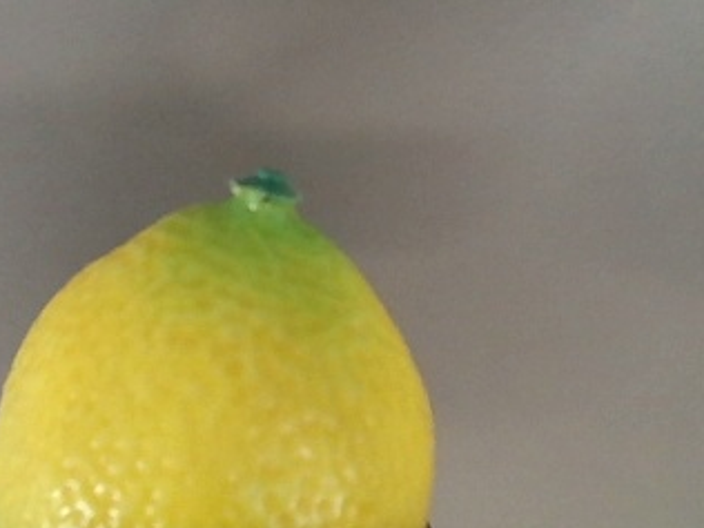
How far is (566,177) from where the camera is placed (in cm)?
24.7

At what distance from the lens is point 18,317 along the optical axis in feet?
1.053

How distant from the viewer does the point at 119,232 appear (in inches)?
11.34

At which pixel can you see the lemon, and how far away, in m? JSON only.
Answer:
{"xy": [208, 462], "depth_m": 0.102}

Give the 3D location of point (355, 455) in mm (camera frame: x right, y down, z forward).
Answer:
(0, 24, 110)

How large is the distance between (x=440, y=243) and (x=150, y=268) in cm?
16.3

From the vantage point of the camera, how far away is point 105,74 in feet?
0.832

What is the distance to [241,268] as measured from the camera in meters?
0.115

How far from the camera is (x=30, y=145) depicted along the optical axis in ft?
0.899

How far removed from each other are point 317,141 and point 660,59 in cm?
9.5

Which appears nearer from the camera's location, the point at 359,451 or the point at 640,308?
the point at 359,451

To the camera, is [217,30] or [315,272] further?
[217,30]

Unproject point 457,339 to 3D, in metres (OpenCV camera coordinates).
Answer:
(0.034, 0.024, 0.289)

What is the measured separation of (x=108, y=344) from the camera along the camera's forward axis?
109 millimetres

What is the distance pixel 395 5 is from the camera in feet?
0.746

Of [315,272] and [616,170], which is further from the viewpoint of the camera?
[616,170]

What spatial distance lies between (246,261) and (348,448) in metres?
0.028

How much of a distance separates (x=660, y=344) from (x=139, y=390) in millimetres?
209
